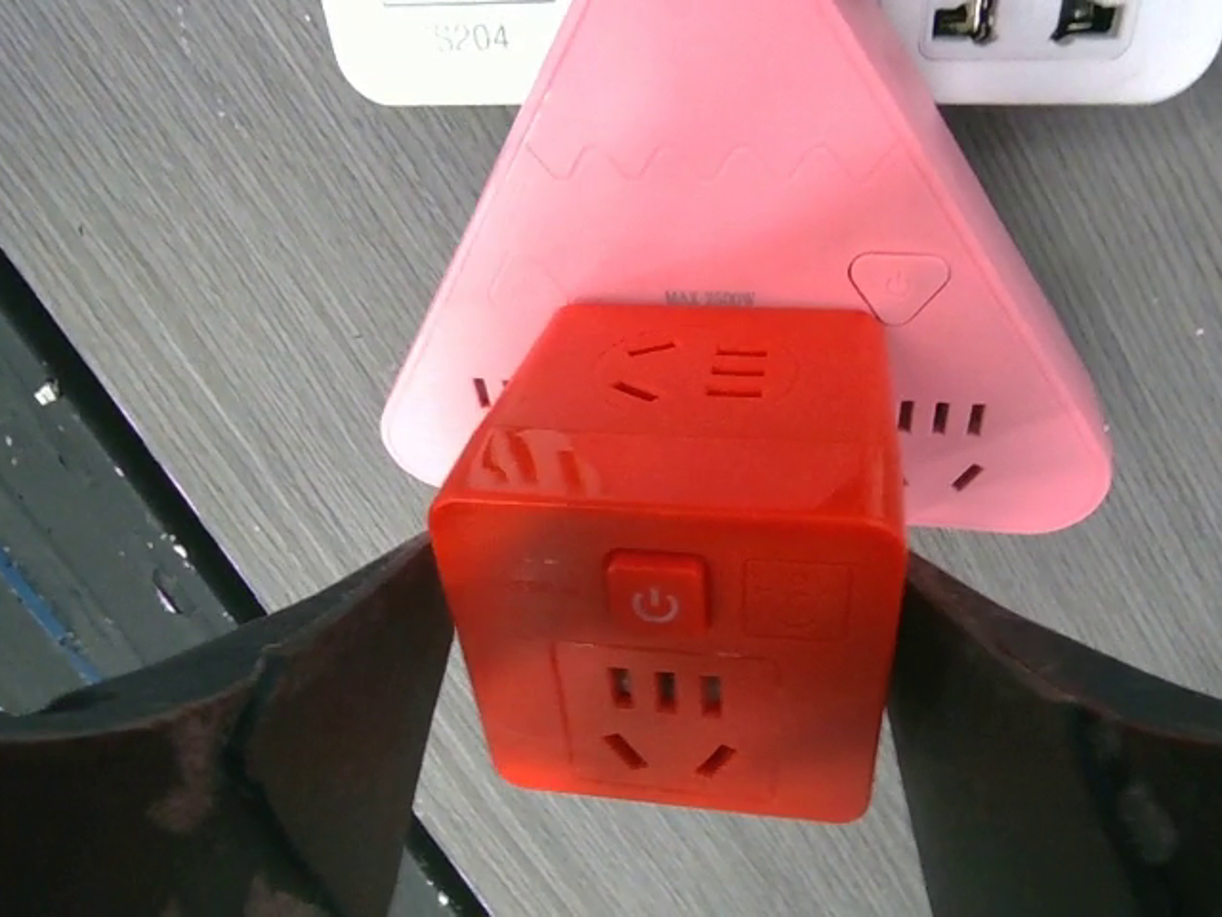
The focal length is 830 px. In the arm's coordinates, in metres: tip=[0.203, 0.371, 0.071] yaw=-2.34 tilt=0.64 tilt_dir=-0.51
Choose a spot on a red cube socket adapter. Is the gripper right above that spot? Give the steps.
Red cube socket adapter: at (667, 669)
Spot straight below the gripper: (661, 554)
Gap right in the picture ≈ 0.009 m
Gap up in the picture ≈ -0.002 m
Picture right, in the arm's axes = (cos(yaw), sin(yaw)) = (cos(-2.34), sin(-2.34)) = (-0.696, -0.718)
Picture up, in the arm's axes = (-sin(yaw), cos(yaw)) = (0.718, -0.696)
Move = gap right × picture right + gap up × picture up = 0.009 × (-0.696, -0.718) + (-0.002) × (0.718, -0.696) = (-0.008, -0.005) m
New position = tip + move = (0.203, 0.371) + (-0.008, -0.005) = (0.195, 0.366) m
Length of the move = √((-0.008)² + (-0.005)²) = 0.009 m
Lined up (within 0.02 m)? 0.009 < 0.02, so yes
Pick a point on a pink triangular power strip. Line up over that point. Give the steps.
Pink triangular power strip: at (743, 172)
Spot straight below the gripper: (661, 554)
Gap right in the picture ≈ 0.013 m
Gap up in the picture ≈ 0.066 m
Picture right, in the arm's axes = (cos(yaw), sin(yaw)) = (cos(-2.34), sin(-2.34)) = (-0.696, -0.718)
Picture up, in the arm's axes = (-sin(yaw), cos(yaw)) = (0.718, -0.696)
Move = gap right × picture right + gap up × picture up = 0.013 × (-0.696, -0.718) + 0.066 × (0.718, -0.696) = (0.038, -0.055) m
New position = tip + move = (0.203, 0.371) + (0.038, -0.055) = (0.241, 0.316) m
Length of the move = √(0.038² + (-0.055)²) = 0.067 m
Lined up already (within 0.02 m)? 0.067 ≥ 0.02, so no
